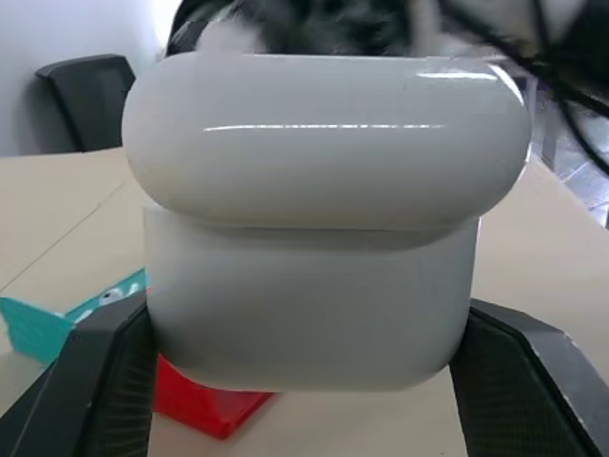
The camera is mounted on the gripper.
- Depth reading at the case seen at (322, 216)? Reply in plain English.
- 7.5 centimetres from the camera.
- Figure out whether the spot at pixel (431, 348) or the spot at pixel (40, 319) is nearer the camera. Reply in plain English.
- It's the spot at pixel (431, 348).
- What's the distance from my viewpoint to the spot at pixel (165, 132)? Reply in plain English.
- Maybe 7.2 centimetres.
